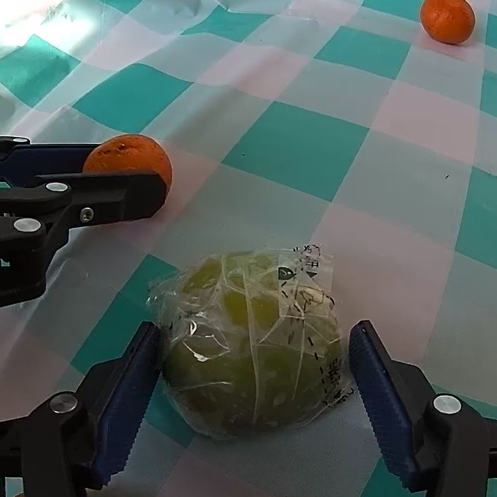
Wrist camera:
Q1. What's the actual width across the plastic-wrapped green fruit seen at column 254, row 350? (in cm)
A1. 5.0 centimeters

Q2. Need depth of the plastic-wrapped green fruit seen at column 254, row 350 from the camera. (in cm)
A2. 9.1 centimeters

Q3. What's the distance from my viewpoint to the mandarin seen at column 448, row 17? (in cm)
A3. 22.1 centimeters

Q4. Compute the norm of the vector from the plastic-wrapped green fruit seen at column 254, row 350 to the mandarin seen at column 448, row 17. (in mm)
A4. 270 millimeters

